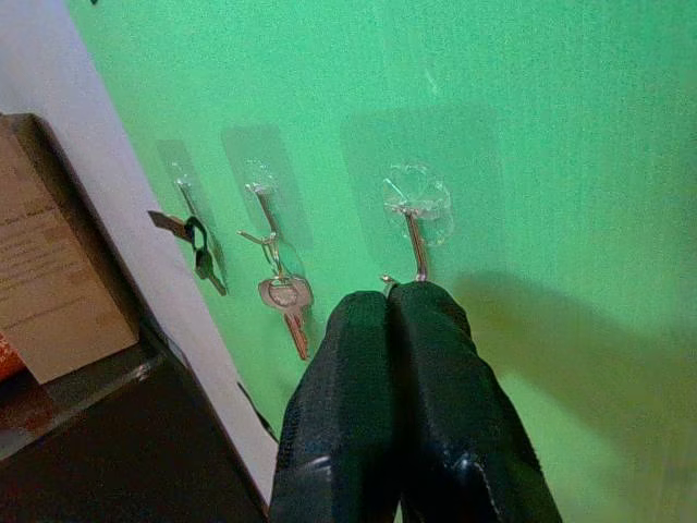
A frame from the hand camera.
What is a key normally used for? Opening and closing locks.
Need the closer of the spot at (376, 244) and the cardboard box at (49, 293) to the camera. The spot at (376, 244)
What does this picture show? A dark gripper is reaching up to a metal hook on a green surface, with keys hanging from other hooks to its left and a cardboard box at the far left.
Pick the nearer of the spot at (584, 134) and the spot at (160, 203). The spot at (584, 134)
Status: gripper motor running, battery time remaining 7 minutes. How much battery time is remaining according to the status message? There are 7 minutes of battery time remaining.
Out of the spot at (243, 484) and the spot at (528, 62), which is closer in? The spot at (528, 62)
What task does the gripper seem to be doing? It seems to be hanging something on a hook or taking something off it.
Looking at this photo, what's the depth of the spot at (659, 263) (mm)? 82 millimeters
